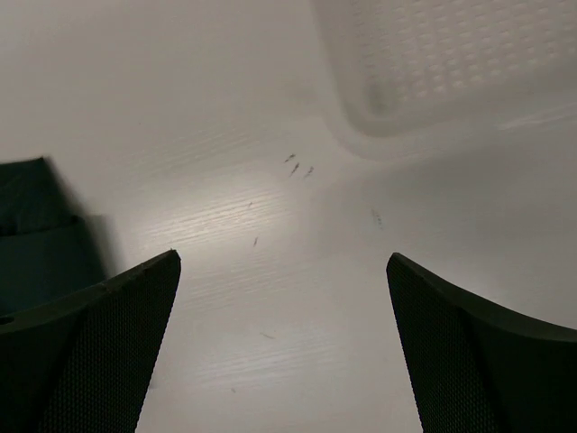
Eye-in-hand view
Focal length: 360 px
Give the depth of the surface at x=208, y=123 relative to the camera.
Approx. 33.7 cm
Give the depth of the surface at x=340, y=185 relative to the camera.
Approx. 33.0 cm
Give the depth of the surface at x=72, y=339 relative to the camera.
Approx. 7.9 cm
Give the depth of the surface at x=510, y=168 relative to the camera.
Approx. 31.2 cm
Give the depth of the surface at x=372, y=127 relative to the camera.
Approx. 32.0 cm
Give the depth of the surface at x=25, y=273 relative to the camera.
Approx. 35.7 cm
